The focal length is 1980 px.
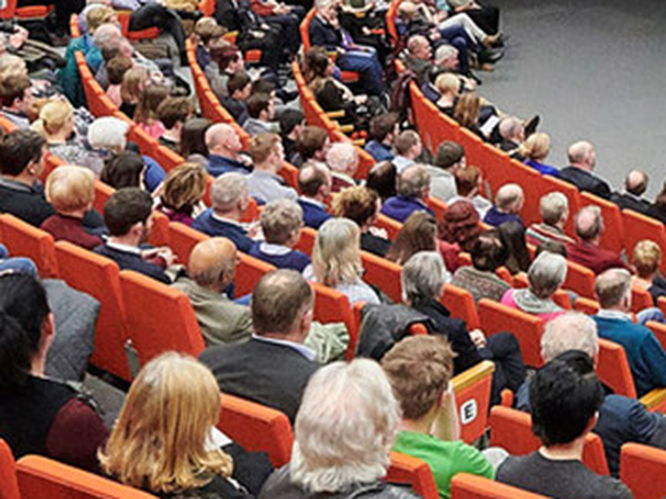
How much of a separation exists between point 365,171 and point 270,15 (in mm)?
5335

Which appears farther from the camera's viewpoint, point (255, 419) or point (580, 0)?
point (580, 0)

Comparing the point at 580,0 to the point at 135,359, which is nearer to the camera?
the point at 135,359

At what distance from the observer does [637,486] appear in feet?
14.5

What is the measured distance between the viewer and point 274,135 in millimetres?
8741

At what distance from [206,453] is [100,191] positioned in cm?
334

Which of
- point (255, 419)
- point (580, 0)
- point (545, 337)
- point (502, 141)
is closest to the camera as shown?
point (255, 419)

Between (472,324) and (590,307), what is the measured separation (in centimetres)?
62

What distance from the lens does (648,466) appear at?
432 cm

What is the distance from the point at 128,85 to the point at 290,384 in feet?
18.0

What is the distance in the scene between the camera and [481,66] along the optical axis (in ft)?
52.8

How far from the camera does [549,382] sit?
3.92 m

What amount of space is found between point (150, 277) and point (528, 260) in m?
2.39

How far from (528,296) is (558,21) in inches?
459

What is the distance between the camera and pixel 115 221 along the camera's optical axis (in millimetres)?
6222

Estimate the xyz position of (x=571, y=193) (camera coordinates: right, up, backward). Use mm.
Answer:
(1158, 272, -9513)

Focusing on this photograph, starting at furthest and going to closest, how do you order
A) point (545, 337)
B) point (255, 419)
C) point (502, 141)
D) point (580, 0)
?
point (580, 0) > point (502, 141) > point (545, 337) > point (255, 419)

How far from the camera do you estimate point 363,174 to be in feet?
31.2

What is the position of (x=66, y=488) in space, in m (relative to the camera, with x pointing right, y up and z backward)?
(-0.44, -0.40, -3.47)

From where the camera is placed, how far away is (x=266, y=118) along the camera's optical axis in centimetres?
1049

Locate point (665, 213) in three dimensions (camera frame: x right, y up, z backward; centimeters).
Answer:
(156, 17, -915)

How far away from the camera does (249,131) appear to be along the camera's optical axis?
32.5 ft
